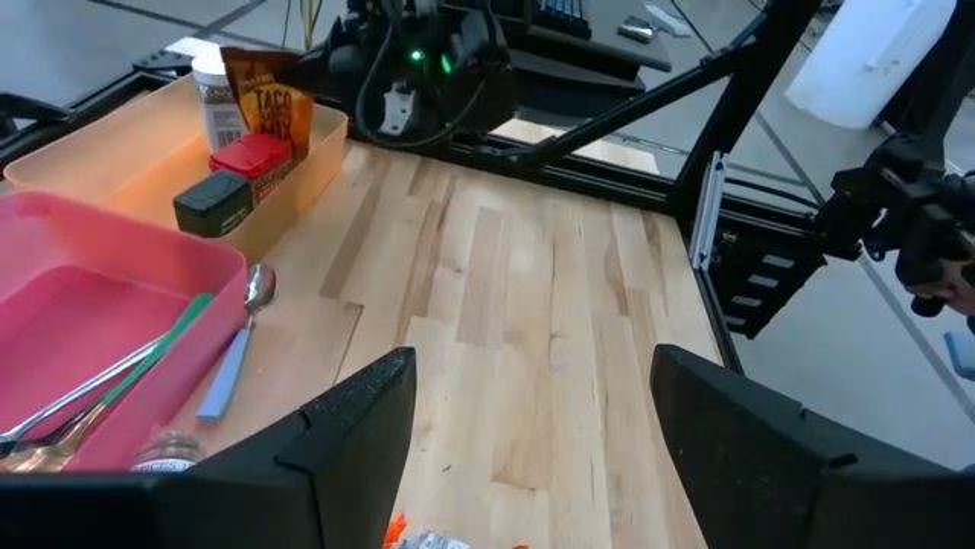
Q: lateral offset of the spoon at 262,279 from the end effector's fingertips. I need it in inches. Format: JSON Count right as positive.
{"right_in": -8.3}

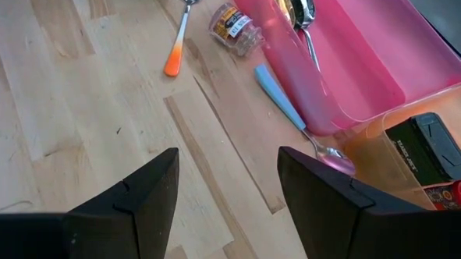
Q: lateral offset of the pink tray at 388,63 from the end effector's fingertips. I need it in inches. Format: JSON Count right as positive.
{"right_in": 9.6}

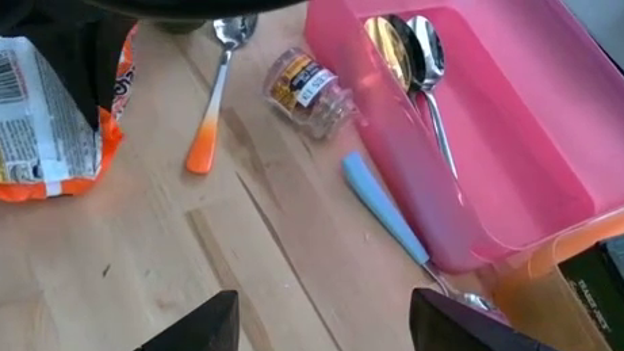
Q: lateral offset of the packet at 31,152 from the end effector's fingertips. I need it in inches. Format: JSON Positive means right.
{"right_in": -6.0}

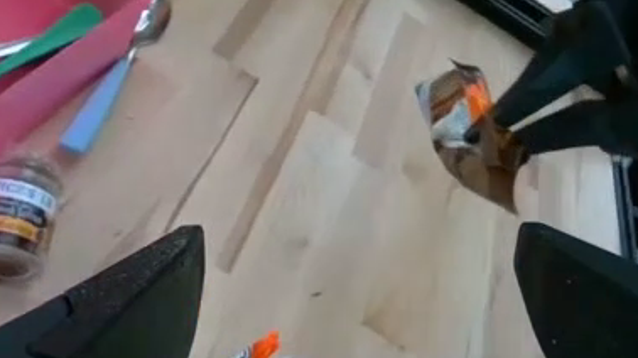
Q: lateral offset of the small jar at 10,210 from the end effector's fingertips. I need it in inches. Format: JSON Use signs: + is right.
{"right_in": -5.8}

